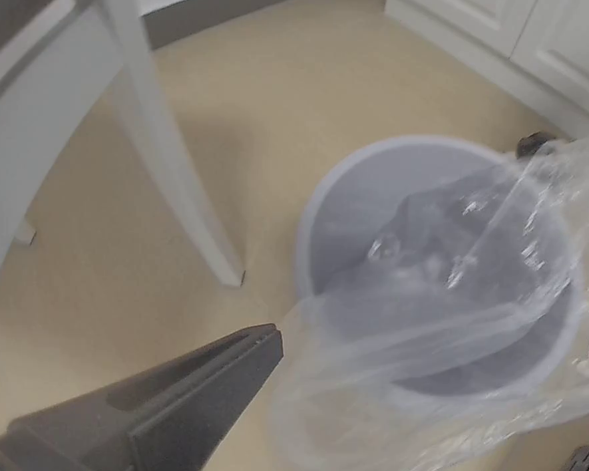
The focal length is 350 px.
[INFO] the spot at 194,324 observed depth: 478 mm
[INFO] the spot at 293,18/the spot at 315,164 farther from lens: the spot at 293,18
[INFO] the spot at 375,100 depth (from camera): 644 mm
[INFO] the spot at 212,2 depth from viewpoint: 737 mm
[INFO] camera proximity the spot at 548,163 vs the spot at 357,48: the spot at 548,163
